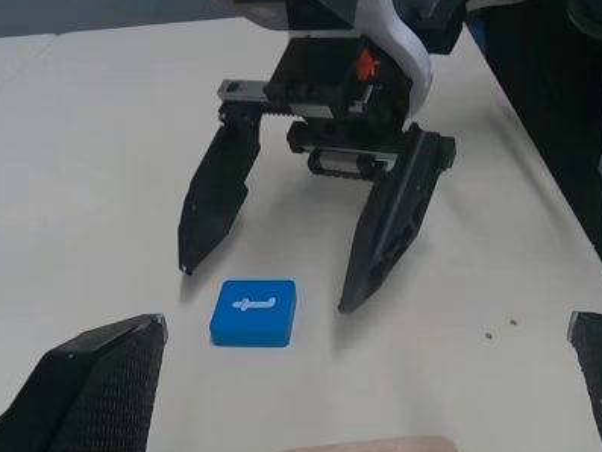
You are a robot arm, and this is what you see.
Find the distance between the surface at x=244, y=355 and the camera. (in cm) approx. 22.3 cm
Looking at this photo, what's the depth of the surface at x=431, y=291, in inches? approx. 9.4 in
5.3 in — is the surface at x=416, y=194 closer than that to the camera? nope
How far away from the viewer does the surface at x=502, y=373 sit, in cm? approx. 20.2 cm
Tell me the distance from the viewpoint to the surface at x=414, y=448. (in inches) approx. 6.9 in
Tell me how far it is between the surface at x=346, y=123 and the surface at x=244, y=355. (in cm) approx. 10.0 cm
